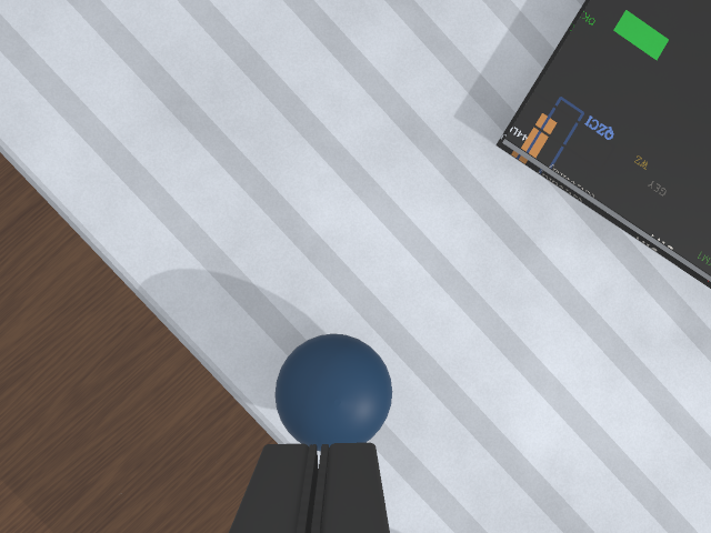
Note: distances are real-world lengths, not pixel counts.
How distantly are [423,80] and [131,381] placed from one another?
720 mm

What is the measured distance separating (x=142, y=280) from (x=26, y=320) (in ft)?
2.316

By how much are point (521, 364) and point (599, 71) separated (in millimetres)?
117

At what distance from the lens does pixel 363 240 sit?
9.26 inches

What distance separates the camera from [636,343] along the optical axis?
0.798 feet

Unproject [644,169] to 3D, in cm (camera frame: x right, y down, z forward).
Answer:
(11.1, -3.7, 23.5)

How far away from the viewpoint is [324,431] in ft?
0.635

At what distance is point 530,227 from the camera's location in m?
0.241

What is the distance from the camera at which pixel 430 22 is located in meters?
0.242

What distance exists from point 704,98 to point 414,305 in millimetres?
139

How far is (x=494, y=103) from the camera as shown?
0.242 metres

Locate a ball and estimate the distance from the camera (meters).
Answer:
(333, 391), 0.192 meters

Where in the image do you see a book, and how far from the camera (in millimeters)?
(696, 129), 237 millimeters

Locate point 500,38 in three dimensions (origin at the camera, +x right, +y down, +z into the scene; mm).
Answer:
(58, -90, 244)

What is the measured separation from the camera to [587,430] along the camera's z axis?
0.786 feet

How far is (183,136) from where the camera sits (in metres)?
0.231
